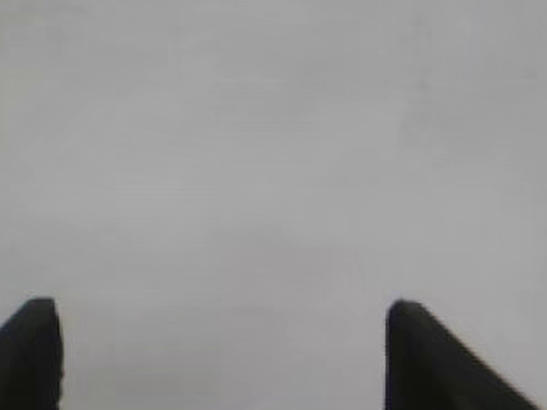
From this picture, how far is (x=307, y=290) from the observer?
39.3cm

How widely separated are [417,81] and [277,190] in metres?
0.112

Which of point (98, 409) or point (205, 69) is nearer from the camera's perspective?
point (98, 409)

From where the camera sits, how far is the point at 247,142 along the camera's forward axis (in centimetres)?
44.6

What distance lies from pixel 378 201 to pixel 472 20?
0.153 meters

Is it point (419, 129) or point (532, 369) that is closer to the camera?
point (532, 369)

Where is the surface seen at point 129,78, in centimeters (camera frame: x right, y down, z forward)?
(-8.3, -7.3, 47.5)

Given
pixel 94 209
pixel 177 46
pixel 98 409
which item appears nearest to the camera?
pixel 98 409

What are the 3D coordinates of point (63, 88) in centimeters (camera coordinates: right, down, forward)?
(-11.9, -6.6, 46.8)

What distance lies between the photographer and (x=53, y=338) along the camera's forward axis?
0.113 metres

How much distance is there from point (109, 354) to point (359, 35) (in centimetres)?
24.4

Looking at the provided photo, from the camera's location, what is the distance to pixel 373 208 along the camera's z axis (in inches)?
16.64

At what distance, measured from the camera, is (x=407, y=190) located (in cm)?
43.0

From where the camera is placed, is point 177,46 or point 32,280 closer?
point 32,280

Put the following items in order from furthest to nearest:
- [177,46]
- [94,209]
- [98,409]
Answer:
[177,46]
[94,209]
[98,409]

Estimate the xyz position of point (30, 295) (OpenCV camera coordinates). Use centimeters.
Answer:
(-11.2, 4.2, 38.9)

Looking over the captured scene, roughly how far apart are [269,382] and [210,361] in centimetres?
2.7

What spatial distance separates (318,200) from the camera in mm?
424

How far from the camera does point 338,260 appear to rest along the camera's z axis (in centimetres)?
40.4

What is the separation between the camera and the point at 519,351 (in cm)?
38.1

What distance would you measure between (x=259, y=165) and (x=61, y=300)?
0.121 meters

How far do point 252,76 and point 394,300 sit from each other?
15.9cm

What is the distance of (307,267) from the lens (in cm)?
40.1
